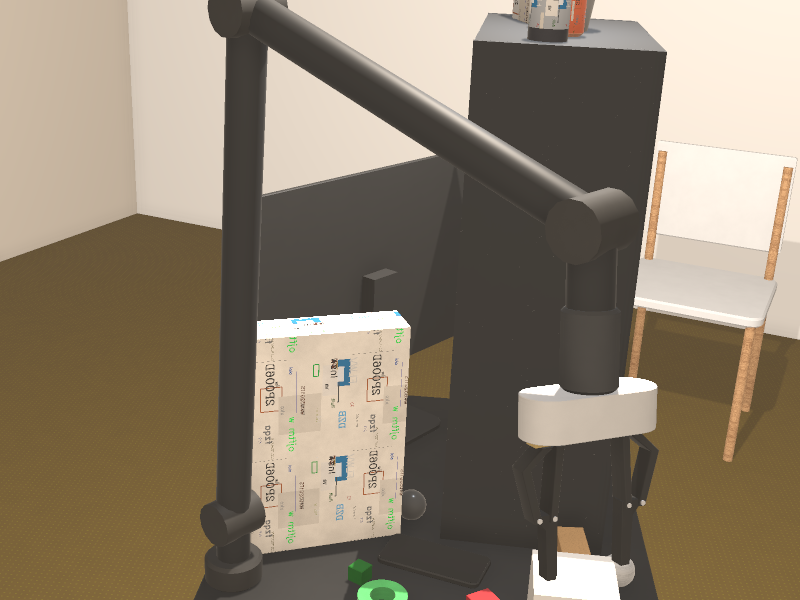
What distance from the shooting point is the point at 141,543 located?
2.552 metres

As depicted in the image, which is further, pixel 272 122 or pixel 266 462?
pixel 272 122

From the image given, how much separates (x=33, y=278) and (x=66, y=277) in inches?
5.18

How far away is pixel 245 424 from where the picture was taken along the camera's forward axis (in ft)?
4.015

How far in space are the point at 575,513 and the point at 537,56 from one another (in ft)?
1.993

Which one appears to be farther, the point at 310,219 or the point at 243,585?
the point at 310,219

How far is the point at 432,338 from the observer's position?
179.3 centimetres

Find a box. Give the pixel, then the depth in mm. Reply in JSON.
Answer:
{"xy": [329, 428], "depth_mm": 1339}

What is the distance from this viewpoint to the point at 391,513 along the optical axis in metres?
1.416

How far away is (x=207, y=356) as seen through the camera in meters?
3.627

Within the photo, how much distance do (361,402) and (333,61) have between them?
1.679ft

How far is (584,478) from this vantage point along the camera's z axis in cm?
136.8

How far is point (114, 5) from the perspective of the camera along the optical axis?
482.0 cm

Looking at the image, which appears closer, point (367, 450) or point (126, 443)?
point (367, 450)

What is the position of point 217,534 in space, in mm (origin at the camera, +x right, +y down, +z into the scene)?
(-225, 289, 1271)

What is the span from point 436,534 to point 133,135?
13.432 feet

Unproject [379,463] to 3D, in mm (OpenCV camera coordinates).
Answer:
(-27, 219, 1382)

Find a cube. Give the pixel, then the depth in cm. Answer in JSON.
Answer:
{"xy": [360, 572], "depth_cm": 131.2}

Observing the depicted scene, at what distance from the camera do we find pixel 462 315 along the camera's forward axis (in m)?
1.310
